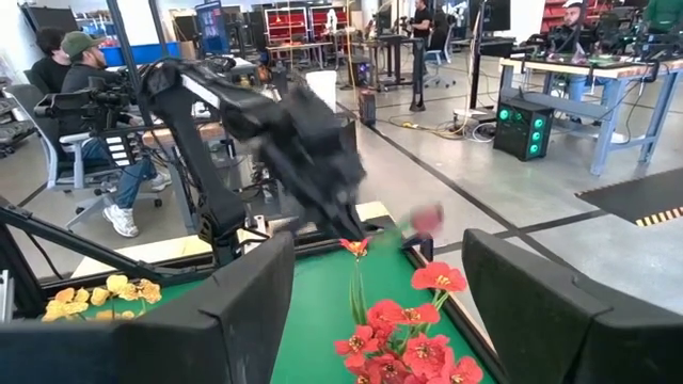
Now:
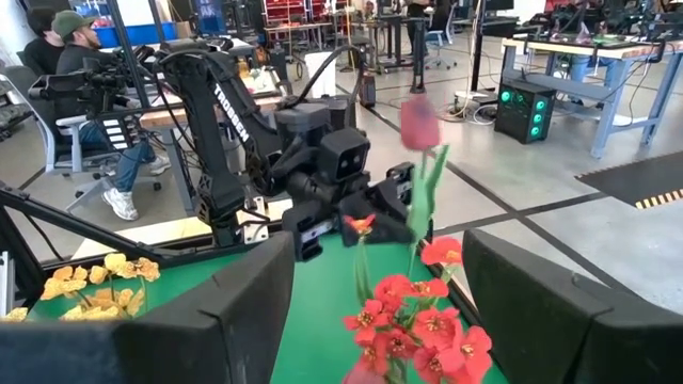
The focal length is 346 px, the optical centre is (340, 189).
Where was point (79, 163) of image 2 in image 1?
[81, 180]
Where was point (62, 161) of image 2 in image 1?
[64, 177]
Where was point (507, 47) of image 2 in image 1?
[505, 66]
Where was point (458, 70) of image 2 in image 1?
[457, 89]
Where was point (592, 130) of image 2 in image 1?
[591, 148]
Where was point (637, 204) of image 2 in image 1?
[638, 221]
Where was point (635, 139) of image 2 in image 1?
[633, 156]
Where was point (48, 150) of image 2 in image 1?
[50, 167]
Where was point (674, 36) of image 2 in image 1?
[668, 57]
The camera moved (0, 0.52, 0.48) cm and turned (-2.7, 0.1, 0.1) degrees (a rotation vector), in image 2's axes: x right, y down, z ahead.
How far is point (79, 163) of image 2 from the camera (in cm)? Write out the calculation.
Same point in image 1: (81, 180)
Lens distortion: small
With the camera's turn undone = (81, 180) rotated by (2.7, -0.1, -0.1) degrees = (79, 164)
Disparity in y = 164 - 163 = 1 px, too small to triangulate
Depth by eye ~ 230.4 cm
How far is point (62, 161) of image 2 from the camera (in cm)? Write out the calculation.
Same point in image 1: (64, 177)
Lens distortion: small
With the camera's turn undone = (64, 177) rotated by (2.7, -0.1, -0.1) degrees = (62, 161)
Disparity in x = 62 - 62 = 0 px, too small to triangulate
Depth by eye ~ 232.2 cm
